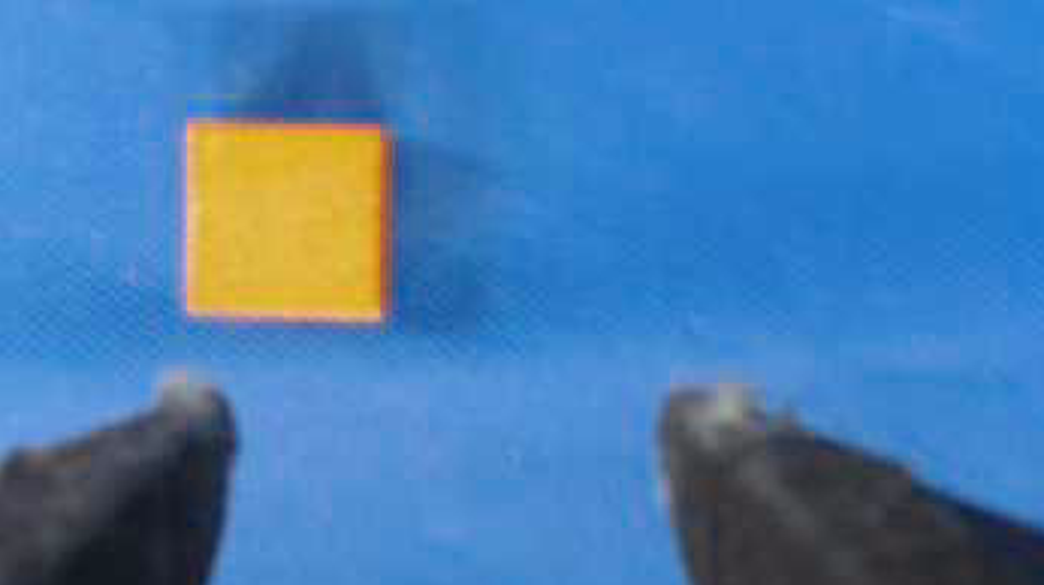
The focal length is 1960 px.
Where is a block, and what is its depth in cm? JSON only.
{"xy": [285, 242], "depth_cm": 25.5}
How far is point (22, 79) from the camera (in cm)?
27.6
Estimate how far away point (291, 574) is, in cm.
28.3
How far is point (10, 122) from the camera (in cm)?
27.7
